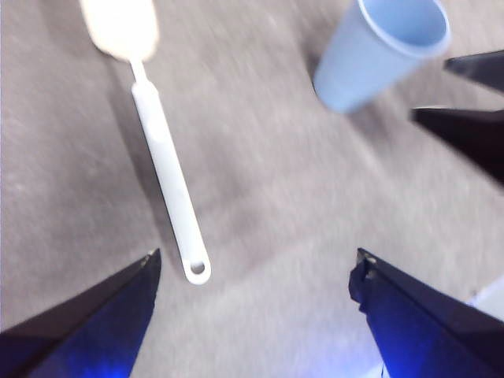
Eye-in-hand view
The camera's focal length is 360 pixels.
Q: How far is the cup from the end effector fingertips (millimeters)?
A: The gap is 212 mm.
